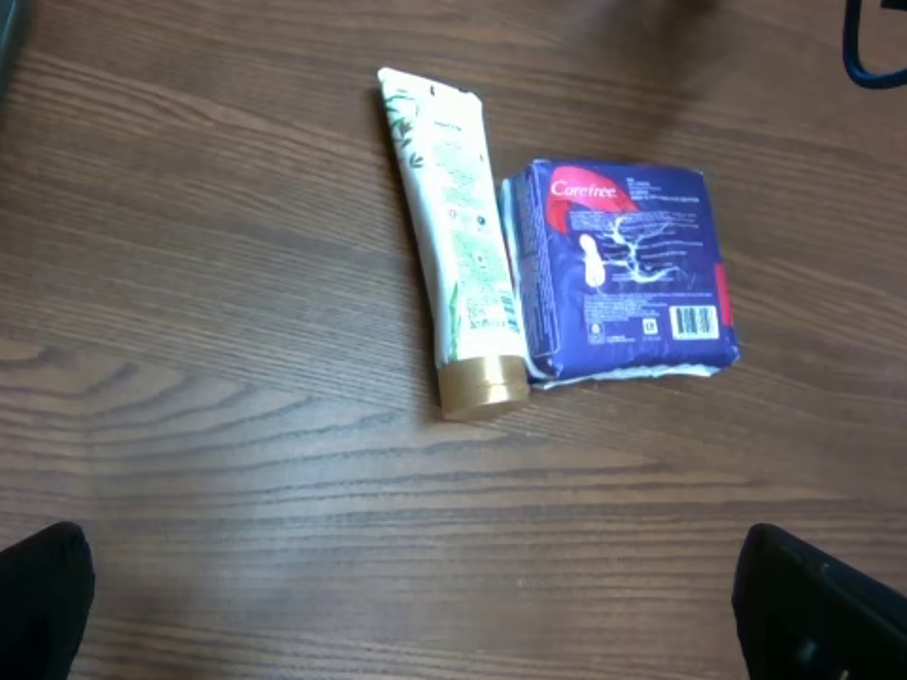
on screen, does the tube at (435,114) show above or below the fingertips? above
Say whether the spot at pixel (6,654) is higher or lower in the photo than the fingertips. lower
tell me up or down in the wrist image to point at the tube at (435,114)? up
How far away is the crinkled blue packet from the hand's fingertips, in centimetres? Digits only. 28.3
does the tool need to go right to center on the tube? yes
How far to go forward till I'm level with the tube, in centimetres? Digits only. 31.7
